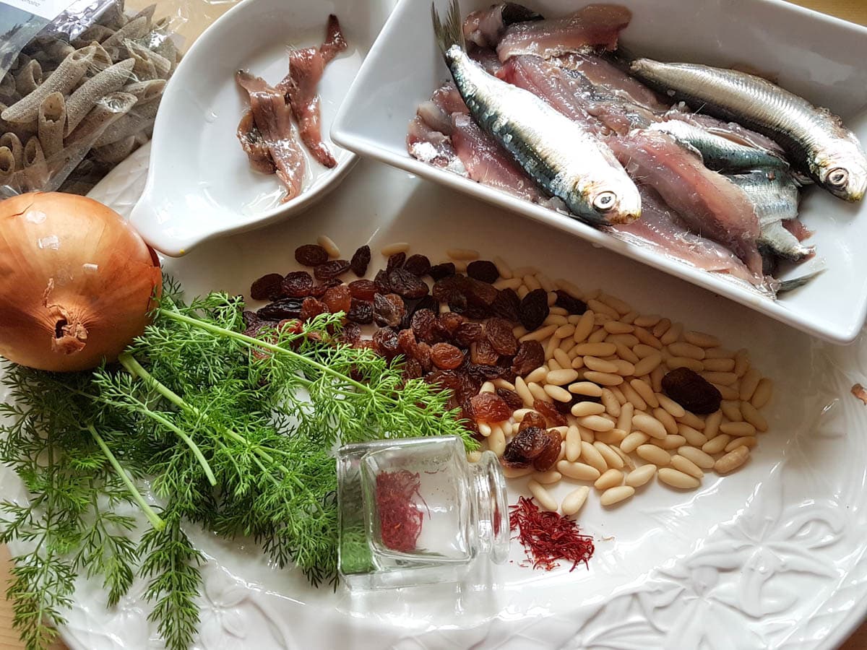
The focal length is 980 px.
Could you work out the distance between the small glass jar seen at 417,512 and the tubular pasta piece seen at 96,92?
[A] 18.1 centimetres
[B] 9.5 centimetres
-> [A] 18.1 centimetres
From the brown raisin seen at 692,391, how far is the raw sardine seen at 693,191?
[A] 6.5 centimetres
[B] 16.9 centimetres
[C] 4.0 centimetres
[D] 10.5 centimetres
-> [A] 6.5 centimetres
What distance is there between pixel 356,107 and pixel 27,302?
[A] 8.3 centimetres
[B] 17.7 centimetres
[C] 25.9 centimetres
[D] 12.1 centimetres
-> [D] 12.1 centimetres
